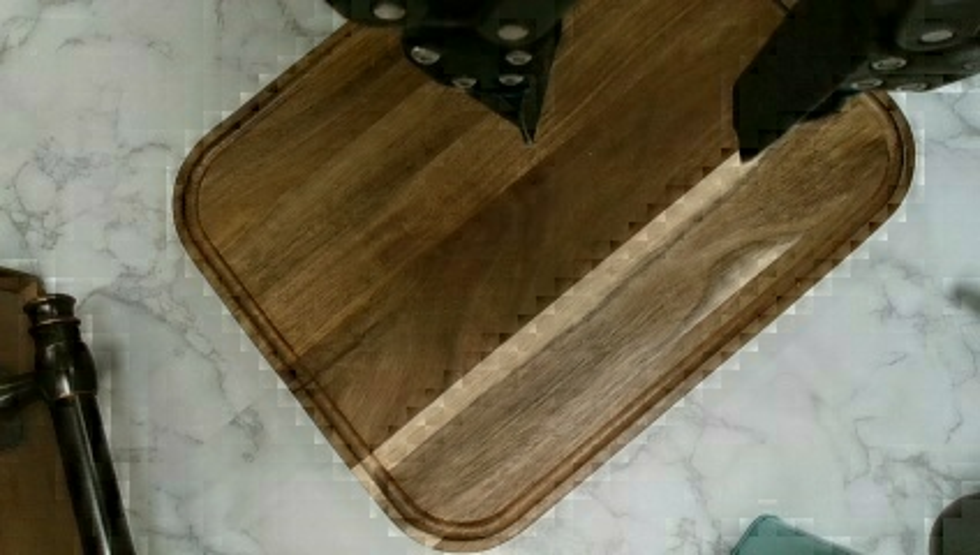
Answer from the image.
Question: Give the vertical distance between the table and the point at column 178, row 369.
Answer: about 0.0 cm

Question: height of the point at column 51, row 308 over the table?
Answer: about 8.3 cm

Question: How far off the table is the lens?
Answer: about 43.8 cm

